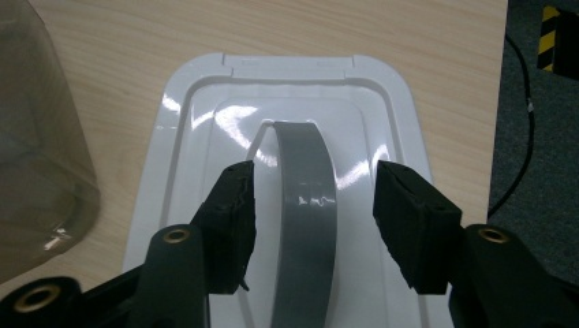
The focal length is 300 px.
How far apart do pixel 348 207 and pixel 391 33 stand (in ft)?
0.494

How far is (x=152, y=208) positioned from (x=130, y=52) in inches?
5.16

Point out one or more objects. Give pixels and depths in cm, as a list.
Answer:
- lid (204, 170): 17.9 cm
- grey arched handle (305, 198): 12.5 cm

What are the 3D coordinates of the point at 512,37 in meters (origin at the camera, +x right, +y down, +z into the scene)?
(0.838, -0.472, 1.103)

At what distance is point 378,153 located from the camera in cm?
18.9

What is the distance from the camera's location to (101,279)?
0.159 meters

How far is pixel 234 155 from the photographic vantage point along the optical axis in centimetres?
18.3

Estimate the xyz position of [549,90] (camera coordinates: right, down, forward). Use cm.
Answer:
(89.2, -24.9, 100.8)

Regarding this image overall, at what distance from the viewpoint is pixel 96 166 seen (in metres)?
0.185

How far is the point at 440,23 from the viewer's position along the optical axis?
24.3 cm

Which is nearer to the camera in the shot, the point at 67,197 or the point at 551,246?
the point at 67,197

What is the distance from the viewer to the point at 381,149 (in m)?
0.190

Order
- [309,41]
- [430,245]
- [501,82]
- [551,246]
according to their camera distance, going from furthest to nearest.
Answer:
[501,82] > [551,246] > [309,41] > [430,245]

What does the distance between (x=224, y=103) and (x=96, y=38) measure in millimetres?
124

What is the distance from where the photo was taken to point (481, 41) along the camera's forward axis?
0.236 meters

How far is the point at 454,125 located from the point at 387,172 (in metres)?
0.141

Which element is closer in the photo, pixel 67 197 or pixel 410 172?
pixel 410 172

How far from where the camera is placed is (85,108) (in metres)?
0.202
